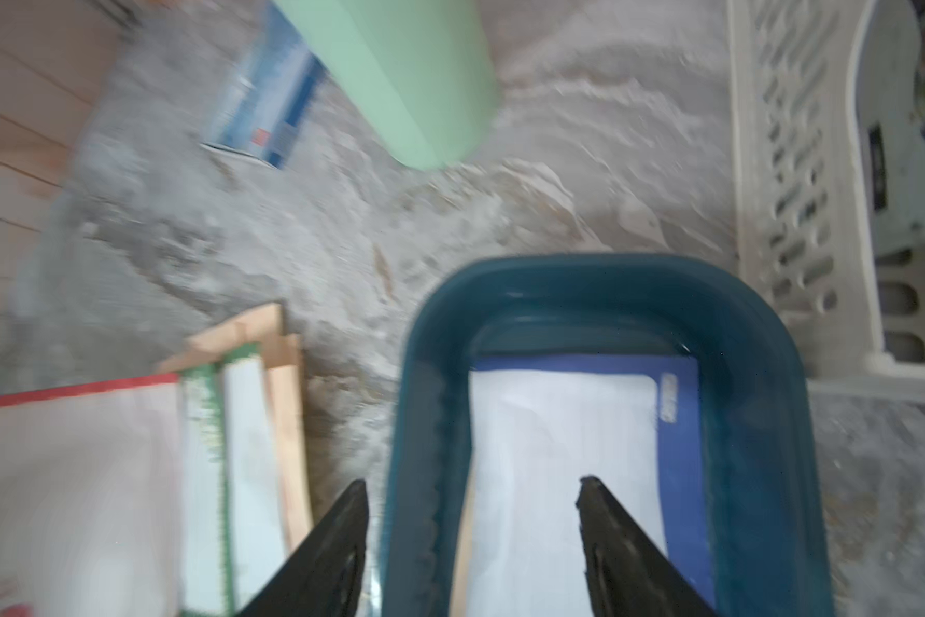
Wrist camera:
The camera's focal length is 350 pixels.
hmm, the dark teal storage box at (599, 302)... left of my hand or right?
[a] left
[b] right
[b]
What advance is still needed to bring the fingertips level with the dark teal storage box?
[a] 11.8 centimetres
[b] 5.4 centimetres
[a]
